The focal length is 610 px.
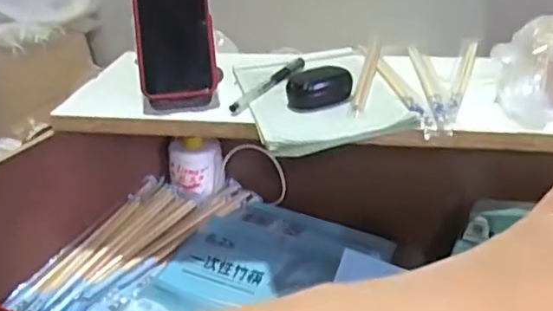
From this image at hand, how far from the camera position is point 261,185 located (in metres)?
0.808

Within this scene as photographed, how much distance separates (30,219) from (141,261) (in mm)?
126

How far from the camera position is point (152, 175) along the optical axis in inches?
31.43

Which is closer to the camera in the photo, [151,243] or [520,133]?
[520,133]

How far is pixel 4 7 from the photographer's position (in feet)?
4.057

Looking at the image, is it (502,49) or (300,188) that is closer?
(502,49)

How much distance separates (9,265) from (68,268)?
0.202ft

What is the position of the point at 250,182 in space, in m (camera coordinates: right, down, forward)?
(-0.035, 0.036, 0.812)

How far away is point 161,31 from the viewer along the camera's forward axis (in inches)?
24.69

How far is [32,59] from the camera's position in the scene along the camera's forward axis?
1255 millimetres

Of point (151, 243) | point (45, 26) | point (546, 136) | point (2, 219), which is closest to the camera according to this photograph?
point (546, 136)

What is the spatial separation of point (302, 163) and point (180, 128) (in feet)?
0.630

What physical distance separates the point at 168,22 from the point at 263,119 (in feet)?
0.483

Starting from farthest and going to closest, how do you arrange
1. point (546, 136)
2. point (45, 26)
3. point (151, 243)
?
point (45, 26), point (151, 243), point (546, 136)

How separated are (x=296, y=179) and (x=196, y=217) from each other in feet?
0.451

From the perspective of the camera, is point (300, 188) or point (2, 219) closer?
point (2, 219)

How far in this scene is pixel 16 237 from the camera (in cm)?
64.0

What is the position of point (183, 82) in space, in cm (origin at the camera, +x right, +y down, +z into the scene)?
(-9.8, -7.7, 64.1)

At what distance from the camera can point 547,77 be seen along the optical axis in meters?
0.552

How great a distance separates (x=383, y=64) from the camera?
0.714 metres

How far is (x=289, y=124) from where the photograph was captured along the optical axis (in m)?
0.588

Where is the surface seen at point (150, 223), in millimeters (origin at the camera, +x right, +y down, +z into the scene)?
(-150, 82, 726)

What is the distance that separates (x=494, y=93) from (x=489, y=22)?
35.6 cm
